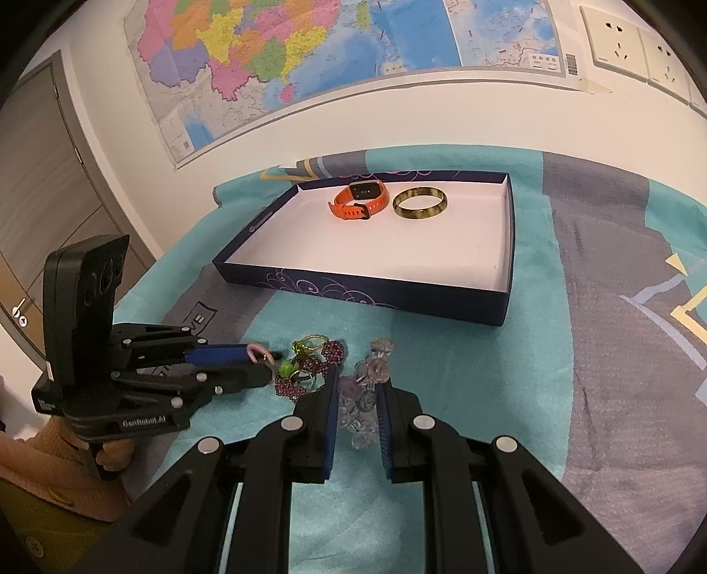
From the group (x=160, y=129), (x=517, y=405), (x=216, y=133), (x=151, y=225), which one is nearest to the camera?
(x=517, y=405)

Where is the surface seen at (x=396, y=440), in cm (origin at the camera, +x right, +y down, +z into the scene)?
(1.2, 4.1, 7.4)

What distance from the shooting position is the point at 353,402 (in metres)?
0.126

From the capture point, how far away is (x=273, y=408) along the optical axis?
6.64 inches

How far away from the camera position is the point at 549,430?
10.6 cm

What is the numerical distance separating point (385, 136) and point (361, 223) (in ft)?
0.560

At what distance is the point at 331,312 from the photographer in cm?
21.6

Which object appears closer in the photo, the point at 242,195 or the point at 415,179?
the point at 415,179

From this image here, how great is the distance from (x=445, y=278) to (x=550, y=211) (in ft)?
0.500

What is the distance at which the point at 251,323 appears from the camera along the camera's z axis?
23.5cm

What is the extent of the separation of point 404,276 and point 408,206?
0.380ft

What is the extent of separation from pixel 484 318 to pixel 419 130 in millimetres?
295

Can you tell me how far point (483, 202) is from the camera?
25.9 cm

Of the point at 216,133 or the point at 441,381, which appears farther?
the point at 216,133

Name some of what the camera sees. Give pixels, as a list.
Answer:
- pink ring (259,353)
- map (309,58)
- door (35,176)
- clear bead bracelet (360,397)

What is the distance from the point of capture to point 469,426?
0.126 metres

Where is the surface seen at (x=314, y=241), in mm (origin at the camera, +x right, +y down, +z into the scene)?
(-46, -72, 296)

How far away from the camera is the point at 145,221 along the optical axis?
1033 mm
